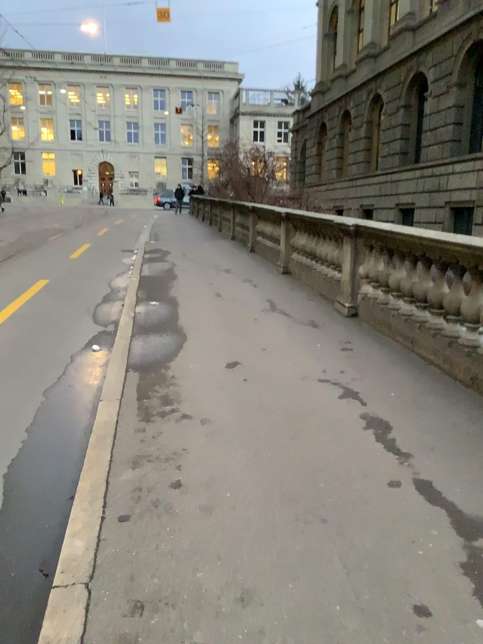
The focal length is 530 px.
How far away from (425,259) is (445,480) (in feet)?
7.89

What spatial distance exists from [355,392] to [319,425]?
0.60m

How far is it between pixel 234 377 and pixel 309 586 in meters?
2.28

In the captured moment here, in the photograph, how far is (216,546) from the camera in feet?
7.45

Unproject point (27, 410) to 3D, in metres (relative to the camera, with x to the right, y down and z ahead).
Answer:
(-1.54, 0.69, 3.84)

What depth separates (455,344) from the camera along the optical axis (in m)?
4.14

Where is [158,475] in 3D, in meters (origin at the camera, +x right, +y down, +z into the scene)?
(-0.44, 0.85, 2.82)

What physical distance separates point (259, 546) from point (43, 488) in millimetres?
1282

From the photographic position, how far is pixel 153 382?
13.6ft

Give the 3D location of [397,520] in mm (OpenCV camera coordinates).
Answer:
(716, 939, 2428)

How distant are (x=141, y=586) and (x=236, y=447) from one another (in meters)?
1.17

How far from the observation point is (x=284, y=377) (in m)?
4.22

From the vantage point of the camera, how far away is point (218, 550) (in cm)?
224

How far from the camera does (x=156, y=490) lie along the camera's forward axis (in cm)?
268

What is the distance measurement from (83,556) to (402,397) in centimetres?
241

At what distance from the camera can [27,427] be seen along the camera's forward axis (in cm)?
357

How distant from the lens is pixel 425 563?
2156mm

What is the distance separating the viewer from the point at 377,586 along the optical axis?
2041 mm

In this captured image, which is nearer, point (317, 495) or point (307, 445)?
point (317, 495)
